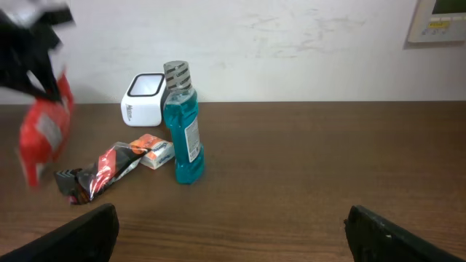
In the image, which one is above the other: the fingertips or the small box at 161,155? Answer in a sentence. In the image, the small box at 161,155 is above the fingertips.
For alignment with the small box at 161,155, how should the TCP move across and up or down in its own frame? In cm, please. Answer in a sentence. In the end effector's frame, pointing the fingers straight at the small box at 161,155 calls for a shift of 11.7 cm left and 12.9 cm down.
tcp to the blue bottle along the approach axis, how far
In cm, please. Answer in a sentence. The forward distance from the fingertips along the gripper's pointing direction to the blue bottle is 20.9 cm.
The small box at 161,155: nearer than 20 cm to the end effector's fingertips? no
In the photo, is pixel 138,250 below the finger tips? Yes.
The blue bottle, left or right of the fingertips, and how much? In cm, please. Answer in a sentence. The lateral move that lines the hand up with the blue bottle is 6.5 cm left.
